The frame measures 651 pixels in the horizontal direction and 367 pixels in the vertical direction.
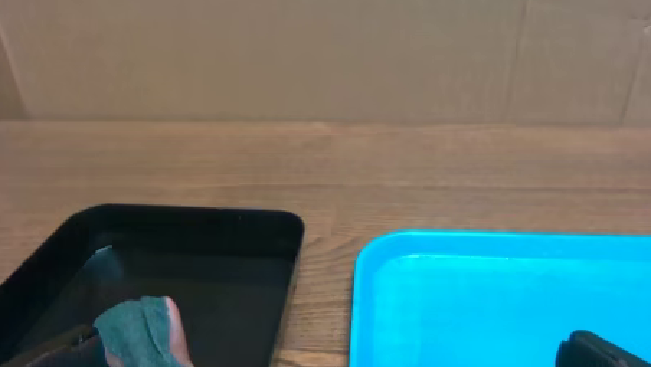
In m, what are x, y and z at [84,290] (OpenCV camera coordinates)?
(-0.179, 0.079, 0.347)

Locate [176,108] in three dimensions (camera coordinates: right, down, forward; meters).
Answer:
(-0.206, -0.104, 0.650)

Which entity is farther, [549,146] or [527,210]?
[549,146]

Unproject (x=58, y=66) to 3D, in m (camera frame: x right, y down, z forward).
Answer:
(-0.364, -0.159, 0.641)

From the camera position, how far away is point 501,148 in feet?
1.73

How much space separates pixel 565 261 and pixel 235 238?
25.7 cm

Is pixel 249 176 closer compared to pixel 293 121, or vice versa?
pixel 249 176

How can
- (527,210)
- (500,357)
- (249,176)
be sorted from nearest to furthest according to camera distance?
(500,357)
(527,210)
(249,176)

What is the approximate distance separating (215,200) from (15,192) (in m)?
0.22

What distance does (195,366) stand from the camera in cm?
28.7

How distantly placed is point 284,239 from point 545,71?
41.1 centimetres

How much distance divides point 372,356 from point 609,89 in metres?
0.49

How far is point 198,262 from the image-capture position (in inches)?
14.63

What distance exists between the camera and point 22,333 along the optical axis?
0.31 metres

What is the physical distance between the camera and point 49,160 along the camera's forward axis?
1.806ft

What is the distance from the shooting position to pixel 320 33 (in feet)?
1.91

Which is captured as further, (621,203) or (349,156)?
(349,156)

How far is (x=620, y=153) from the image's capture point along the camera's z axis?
19.85 inches

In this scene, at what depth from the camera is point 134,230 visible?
38.5 centimetres

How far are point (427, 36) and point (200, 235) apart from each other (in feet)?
1.21

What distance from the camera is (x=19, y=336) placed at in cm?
30.4

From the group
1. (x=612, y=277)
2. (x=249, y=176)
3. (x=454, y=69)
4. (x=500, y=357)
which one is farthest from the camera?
(x=454, y=69)

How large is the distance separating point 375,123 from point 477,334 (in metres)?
0.36
